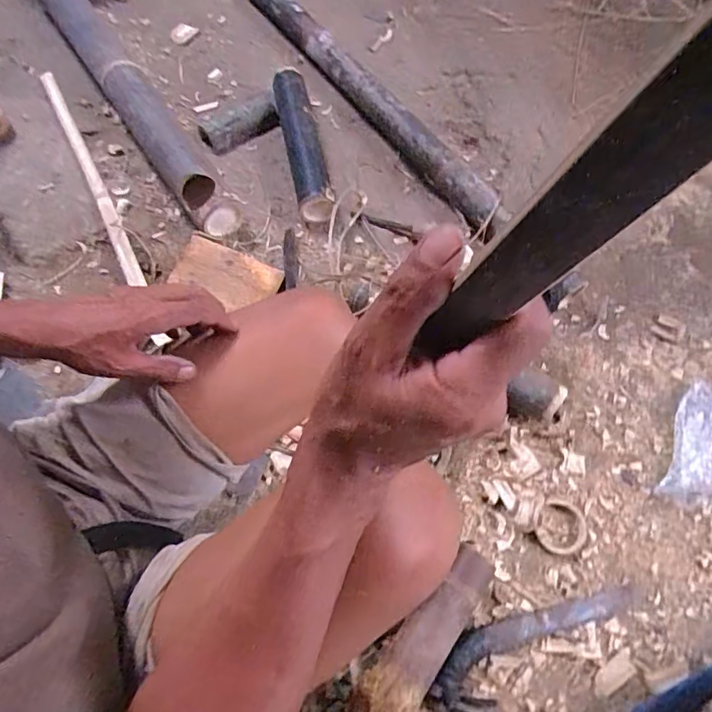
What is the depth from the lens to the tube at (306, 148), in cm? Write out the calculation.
Edge pixels: (286, 69), (321, 225)
Real size across the line of sight ≈ 32.5 cm
Apparent size = √((321 - 286)² + (225 - 69)²) = 160 px
Focal length ≈ 510 px
Distance = focal length × real size / apparent size = 510 × 32.5 / 160 = 103.6 cm
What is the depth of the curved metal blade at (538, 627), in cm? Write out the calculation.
Edge pixels: (450, 711), (614, 587)
Real size across the line of sight ≈ 27.2 cm
Apparent size = √((614 - 450)² + (711 - 587)²) = 206 px
Distance = focal length × real size / apparent size = 510 × 27.2 / 206 = 67.3 cm
